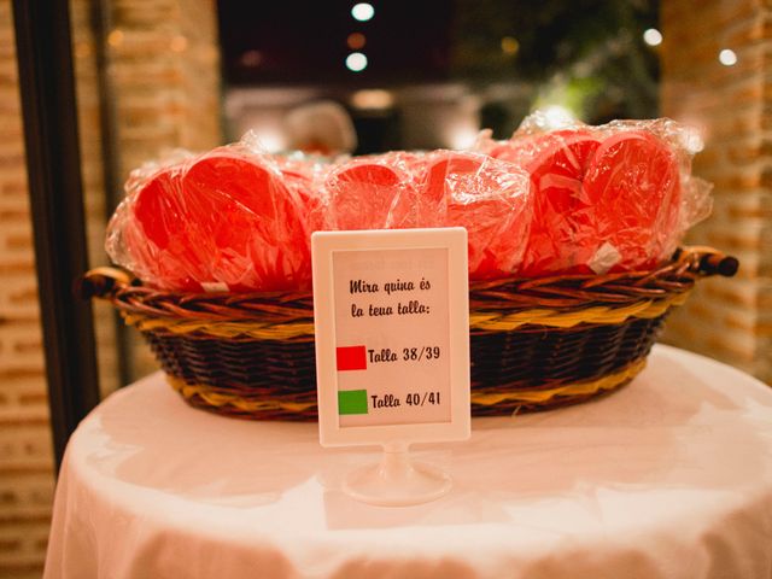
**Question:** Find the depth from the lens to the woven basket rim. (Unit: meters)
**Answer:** 0.818 meters

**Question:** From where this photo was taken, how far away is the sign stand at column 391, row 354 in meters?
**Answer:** 0.723 meters

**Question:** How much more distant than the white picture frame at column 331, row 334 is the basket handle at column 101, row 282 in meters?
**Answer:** 0.208 meters

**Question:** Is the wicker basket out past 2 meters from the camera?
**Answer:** no

